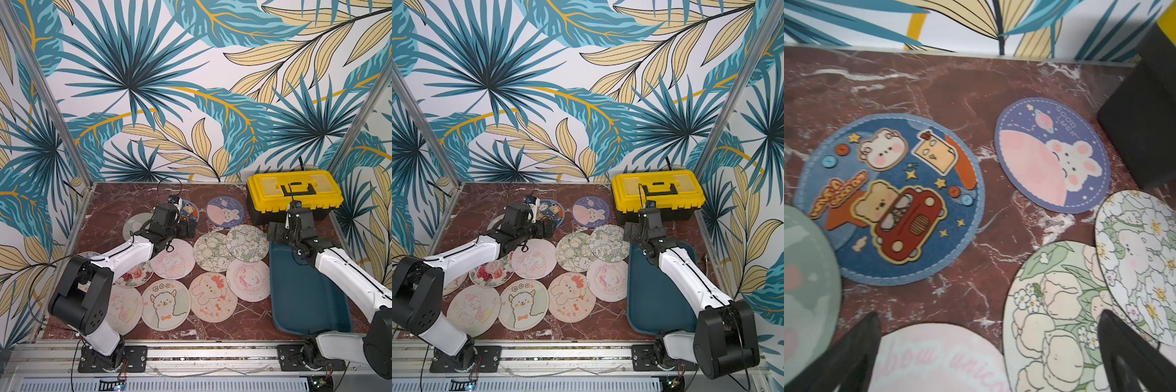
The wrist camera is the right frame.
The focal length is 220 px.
Q1. need the TCP aimed at the pink unicorn coaster at pixel (937, 359), camera frame up or down?
A1. down

Q2. With 290mm more along my pointing direction, would I still be short of the blue bear-and-car coaster at pixel (890, 203)?
A2. Nope.

Q3. Left of the end effector or right of it, where's the pink unicorn coaster at pixel (937, 359)?
A3. left

Q4. Which way to the blue bear-and-car coaster at pixel (890, 203) from the tool tip, left or right?
A4. left

Q5. Tell me whether the jaws would still fall short of the pink unicorn coaster at pixel (937, 359) once pushed 20mm along their axis.
A5. Yep.

